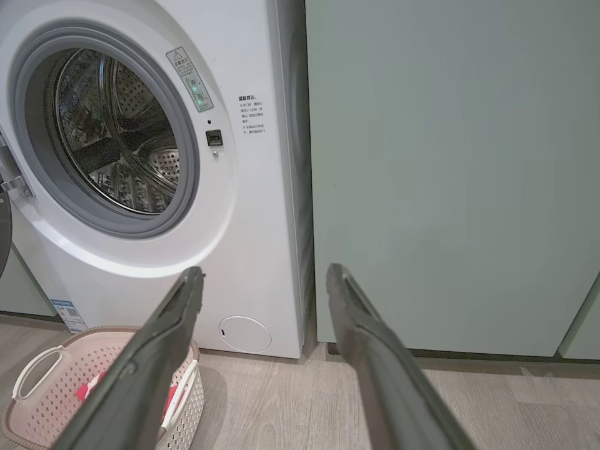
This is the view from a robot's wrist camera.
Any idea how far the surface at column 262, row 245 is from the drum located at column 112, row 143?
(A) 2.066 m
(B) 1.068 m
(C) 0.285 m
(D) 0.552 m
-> D
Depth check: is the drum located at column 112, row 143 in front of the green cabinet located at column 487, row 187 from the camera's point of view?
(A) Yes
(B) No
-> B
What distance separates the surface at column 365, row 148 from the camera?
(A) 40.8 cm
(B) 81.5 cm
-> A
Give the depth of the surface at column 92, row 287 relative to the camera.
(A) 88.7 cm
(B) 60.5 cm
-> B
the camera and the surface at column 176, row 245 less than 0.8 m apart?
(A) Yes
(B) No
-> A
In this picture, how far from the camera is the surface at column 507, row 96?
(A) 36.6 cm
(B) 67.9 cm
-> A
